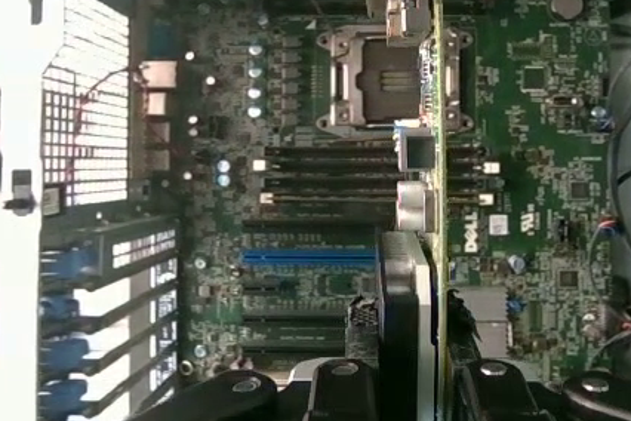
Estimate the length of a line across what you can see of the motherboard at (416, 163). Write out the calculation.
Physical span ≈ 28.1 cm
Edges: (178, 163), (603, 163)
Span in pixels = 603 − 178 = 425 px
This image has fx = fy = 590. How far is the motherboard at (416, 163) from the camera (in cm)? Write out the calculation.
Distance from the camera = focal length × physical span / span in pixels = 590 × 28.1 / 425 = 39.0 cm
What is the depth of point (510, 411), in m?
0.090
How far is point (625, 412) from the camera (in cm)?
9.1
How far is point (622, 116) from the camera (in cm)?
38.6
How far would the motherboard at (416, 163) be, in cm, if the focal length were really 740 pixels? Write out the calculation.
Distance from the camera = focal length × physical span / span in pixels = 740 × 28.1 / 425 = 48.9 cm
